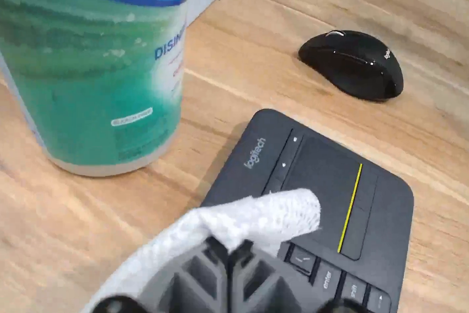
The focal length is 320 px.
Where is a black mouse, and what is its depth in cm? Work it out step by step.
Position in the image: (357, 64)
Edge pixels: (320, 35), (398, 94)
Apparent size = sqrt((398 - 320)^2 + (94 - 35)^2) = 98 px
True size: about 9.4 cm
Distance = focal length * true size / apparent size = 320 * 9.4 / 98 = 30.7 cm
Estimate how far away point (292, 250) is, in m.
0.191
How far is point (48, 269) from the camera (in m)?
0.178
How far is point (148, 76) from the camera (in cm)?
15.8
